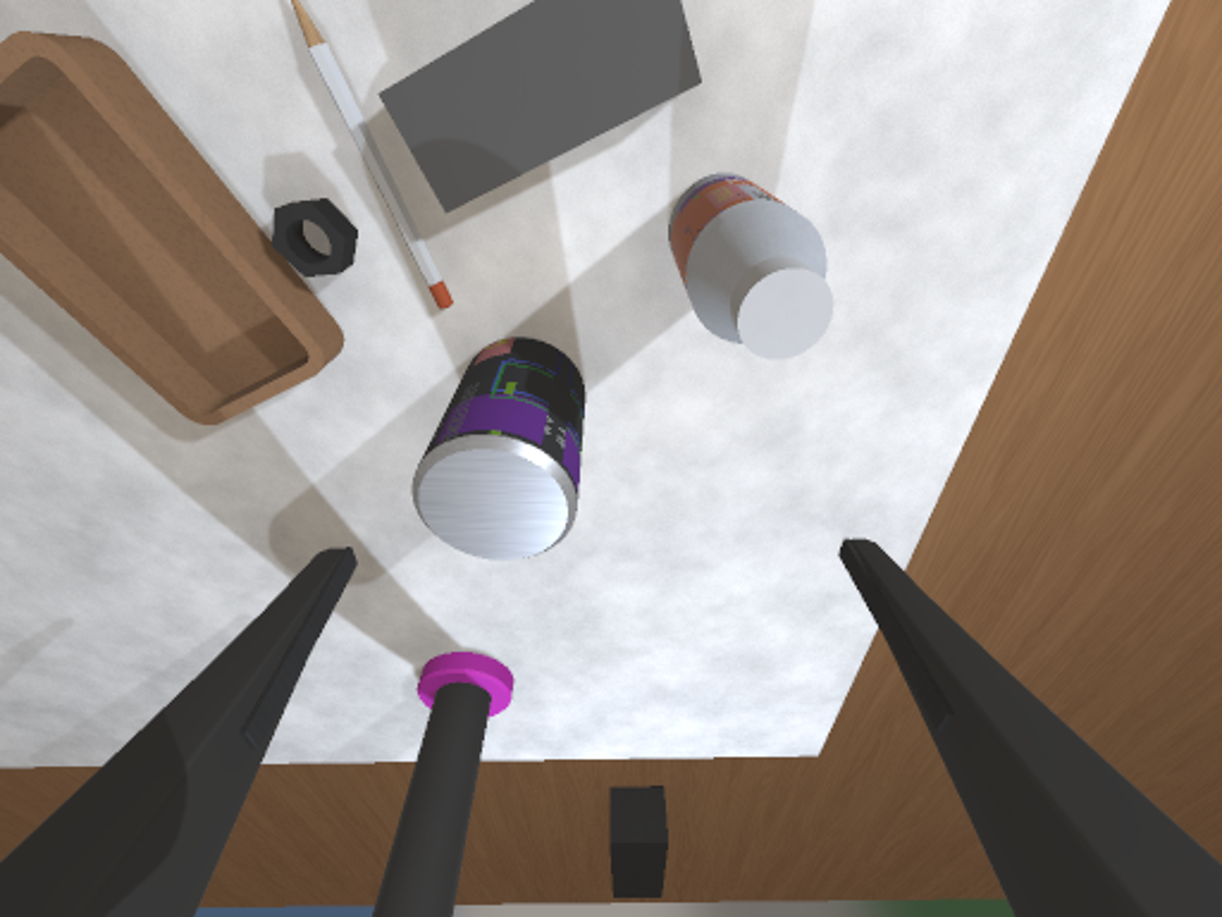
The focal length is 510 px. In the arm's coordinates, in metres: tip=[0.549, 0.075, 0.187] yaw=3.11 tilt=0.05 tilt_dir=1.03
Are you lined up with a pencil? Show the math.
Pencil: at (371, 156)
Where the gripper would land: (605, 255)
Offset right in the picture ≈ -0.108 m
Offset up in the picture ≈ 0.046 m
Picture right, in the arm's axes = (cos(yaw), sin(yaw)) = (cos(3.11), sin(3.11)) = (-1.000, 0.032)
Picture up, in the arm's axes = (-sin(yaw), cos(yaw)) = (-0.032, -1.000)
Move = offset right × picture right + offset up × picture up = -0.108 × (-1.000, 0.032) + 0.046 × (-0.032, -1.000) = (0.107, -0.049) m
Target = tip + move = (0.549, 0.075) + (0.107, -0.049) = (0.656, 0.026) m
Length of the move = √(0.107² + (-0.049)²) = 0.118 m
Lined up (within 0.02 m)? 0.118 ≥ 0.02, so no
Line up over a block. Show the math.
Block: at (538, 89)
Where the gripper would land: (605, 255)
Offset right in the picture ≈ -0.027 m
Offset up in the picture ≈ 0.071 m
Picture right, in the arm's axes = (cos(yaw), sin(yaw)) = (cos(3.11), sin(3.11)) = (-1.000, 0.032)
Picture up, in the arm's axes = (-sin(yaw), cos(yaw)) = (-0.032, -1.000)
Move = offset right × picture right + offset up × picture up = -0.027 × (-1.000, 0.032) + 0.071 × (-0.032, -1.000) = (0.025, -0.072) m
Target = tip + move = (0.549, 0.075) + (0.025, -0.072) = (0.574, 0.003) m
Length of the move = √(0.025² + (-0.072)²) = 0.076 m
Lined up already (within 0.02 m)? 0.076 ≥ 0.02, so no
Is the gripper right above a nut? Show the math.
Nut: at (301, 249)
Where the gripper would land: (605, 255)
Offset right in the picture ≈ -0.154 m
Offset up in the picture ≈ 0.004 m
Picture right, in the arm's axes = (cos(yaw), sin(yaw)) = (cos(3.11), sin(3.11)) = (-1.000, 0.032)
Picture up, in the arm's axes = (-sin(yaw), cos(yaw)) = (-0.032, -1.000)
Move = offset right × picture right + offset up × picture up = -0.154 × (-1.000, 0.032) + 0.004 × (-0.032, -1.000) = (0.154, -0.009) m
Target = tip + move = (0.549, 0.075) + (0.154, -0.009) = (0.703, 0.066) m
Length of the move = √(0.154² + (-0.009)²) = 0.154 m
Lined up (within 0.02 m)? 0.154 ≥ 0.02, so no
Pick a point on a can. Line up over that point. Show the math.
Can: at (507, 454)
Where the gripper would land: (605, 255)
Offset right in the picture ≈ -0.040 m
Offset up in the picture ≈ -0.051 m
Picture right, in the arm's axes = (cos(yaw), sin(yaw)) = (cos(3.11), sin(3.11)) = (-1.000, 0.032)
Picture up, in the arm's axes = (-sin(yaw), cos(yaw)) = (-0.032, -1.000)
Move = offset right × picture right + offset up × picture up = -0.040 × (-1.000, 0.032) + (-0.051) × (-0.032, -1.000) = (0.042, 0.050) m
Target = tip + move = (0.549, 0.075) + (0.042, 0.050) = (0.591, 0.125) m
Length of the move = √(0.042² + 0.050²) = 0.065 m
Lined up already (within 0.02 m)? 0.065 ≥ 0.02, so no
